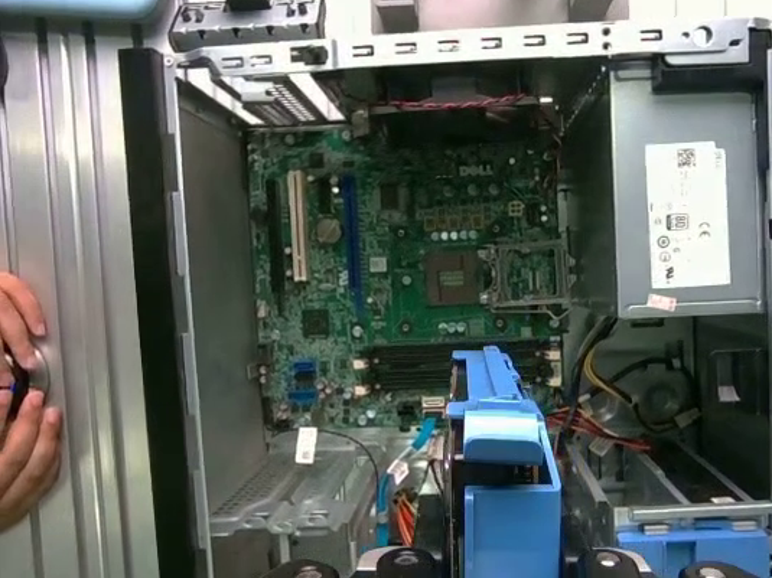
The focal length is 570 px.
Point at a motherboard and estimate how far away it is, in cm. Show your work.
Pixel: (400, 257)
Endpoints: (255, 282), (568, 272)
Span in the image = sqrt((568 - 255)^2 + (282 - 272)^2) = 313 px
Real span: about 24.7 cm
Distance from the camera = focal length * real span / span in the image = 570 * 24.7 / 313 = 45.0 cm
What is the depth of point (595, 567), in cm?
10.9
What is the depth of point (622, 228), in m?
0.310
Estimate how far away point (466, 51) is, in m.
0.291
